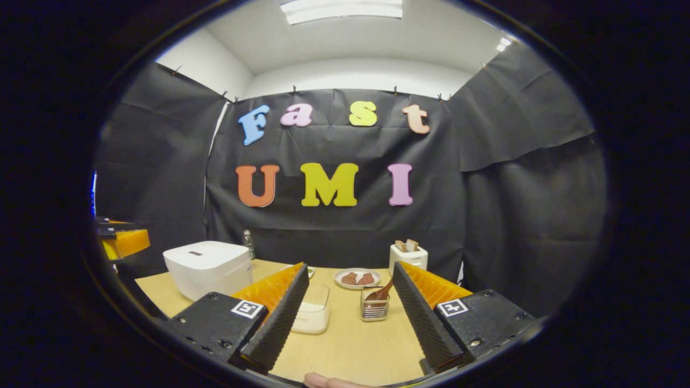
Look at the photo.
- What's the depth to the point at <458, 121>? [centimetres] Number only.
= 101.1
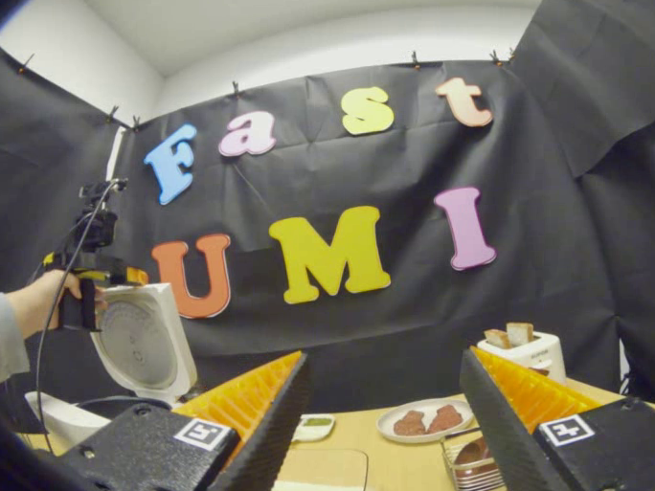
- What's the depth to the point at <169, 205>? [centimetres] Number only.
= 109.0
